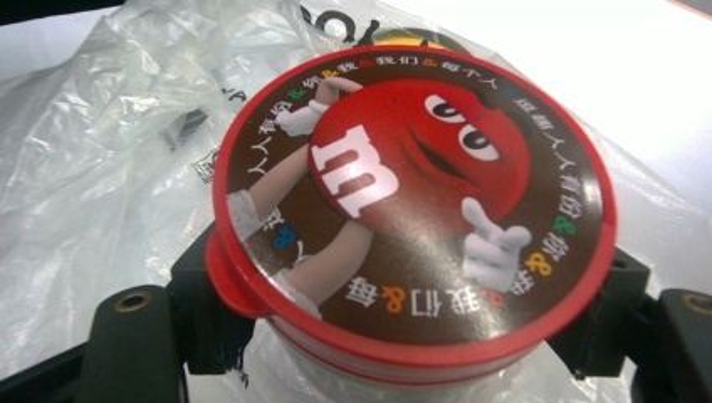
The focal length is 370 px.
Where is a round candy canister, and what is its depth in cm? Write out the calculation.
Location: (413, 239)
Opposite edges: (214, 197), (613, 236)
Size in pixels = √((613 − 214)² + (236 − 197)²) = 401 px
Actual size ≈ 7.1 cm
Distance from the camera = focal length × actual size ÷ size in pixels = 370 × 7.1 ÷ 401 = 6.6 cm
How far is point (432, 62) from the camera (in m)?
0.087
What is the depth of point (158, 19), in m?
0.188
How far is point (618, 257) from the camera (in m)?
0.071
